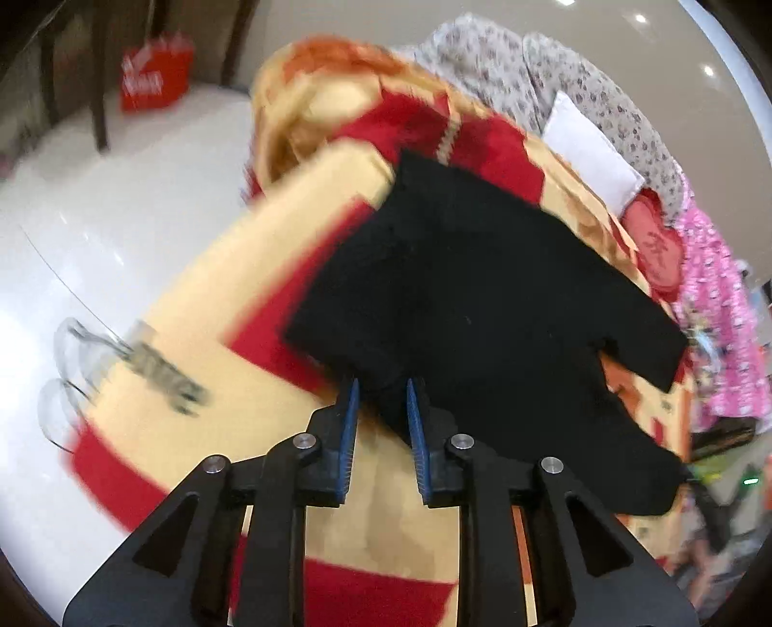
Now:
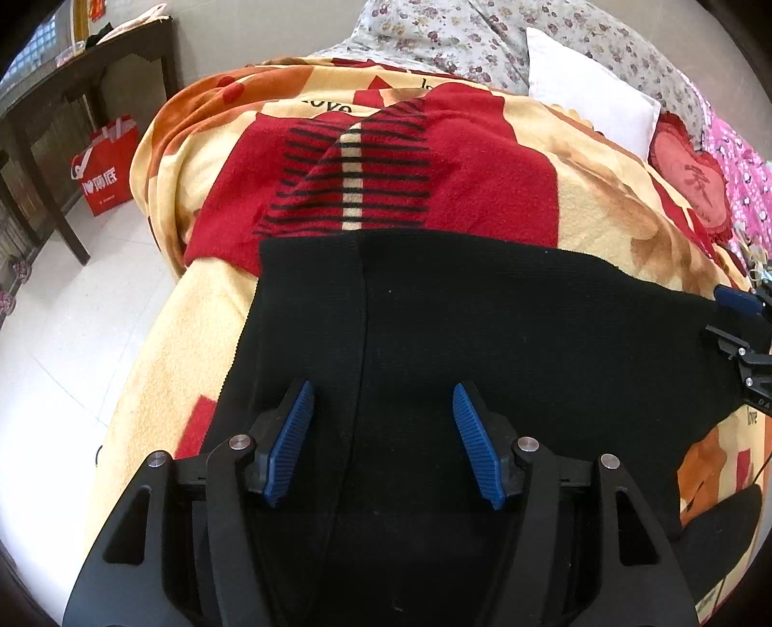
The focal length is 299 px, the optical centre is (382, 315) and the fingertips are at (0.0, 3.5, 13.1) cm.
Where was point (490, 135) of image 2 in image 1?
[517, 149]
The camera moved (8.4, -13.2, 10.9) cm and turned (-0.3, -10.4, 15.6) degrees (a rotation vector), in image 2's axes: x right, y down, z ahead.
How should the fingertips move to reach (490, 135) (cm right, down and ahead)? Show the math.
Same point in image 1: (517, 149)
Lens distortion: too large to triangulate
Estimated depth ≈ 15.3 cm
Right of the camera ≈ 6.8 cm
Down from the camera ≈ -11.3 cm
Offset = (right, down, depth) - fingertips = (6.8, -11.3, 15.3) - (0.0, 3.5, 13.1) = (6.8, -14.8, 2.2) cm
Between the fingers? no
